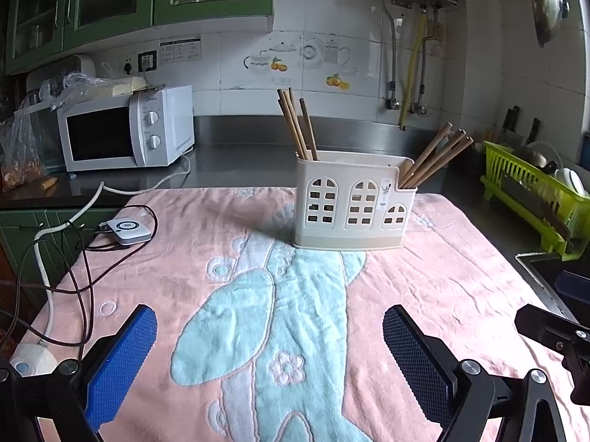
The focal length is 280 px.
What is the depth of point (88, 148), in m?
0.786
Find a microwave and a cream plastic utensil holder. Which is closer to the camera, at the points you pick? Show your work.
Microwave: pixel (142, 129), depth: about 74.8 cm
Cream plastic utensil holder: pixel (349, 201), depth: about 40.1 cm
Depths: 40.1 < 74.8
Answer: cream plastic utensil holder
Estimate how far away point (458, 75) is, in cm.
85.5
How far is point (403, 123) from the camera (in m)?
1.070
